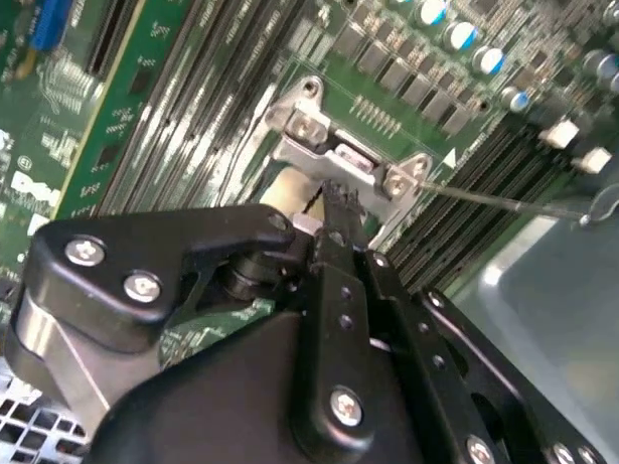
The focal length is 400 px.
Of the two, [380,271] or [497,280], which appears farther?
[497,280]

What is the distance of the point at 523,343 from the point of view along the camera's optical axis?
0.536 ft

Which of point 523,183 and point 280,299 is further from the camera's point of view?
point 523,183

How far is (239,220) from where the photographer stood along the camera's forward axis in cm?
10.3

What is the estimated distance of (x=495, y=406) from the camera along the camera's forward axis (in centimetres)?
9.7

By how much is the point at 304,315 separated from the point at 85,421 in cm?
4.4

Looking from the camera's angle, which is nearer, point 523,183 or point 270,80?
point 270,80

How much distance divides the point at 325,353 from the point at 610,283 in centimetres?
13.2

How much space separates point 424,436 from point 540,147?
128 mm

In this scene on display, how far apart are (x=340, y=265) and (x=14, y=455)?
0.781ft

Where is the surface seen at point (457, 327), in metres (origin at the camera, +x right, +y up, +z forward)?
(0.040, -0.026, 0.109)

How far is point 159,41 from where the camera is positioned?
127mm

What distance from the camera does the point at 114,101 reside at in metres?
0.124

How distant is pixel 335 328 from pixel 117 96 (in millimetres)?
101

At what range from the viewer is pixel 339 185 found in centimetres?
16.4

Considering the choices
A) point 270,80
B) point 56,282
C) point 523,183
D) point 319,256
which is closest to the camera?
point 56,282

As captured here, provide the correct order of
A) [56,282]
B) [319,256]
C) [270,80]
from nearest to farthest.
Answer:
1. [56,282]
2. [319,256]
3. [270,80]

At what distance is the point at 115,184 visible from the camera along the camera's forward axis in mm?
163

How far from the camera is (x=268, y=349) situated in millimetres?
74

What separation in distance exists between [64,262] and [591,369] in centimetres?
16.1

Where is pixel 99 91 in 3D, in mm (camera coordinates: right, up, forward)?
(-79, 53, 148)

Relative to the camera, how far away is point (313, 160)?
0.158m

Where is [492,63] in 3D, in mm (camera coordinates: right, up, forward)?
(65, 60, 142)
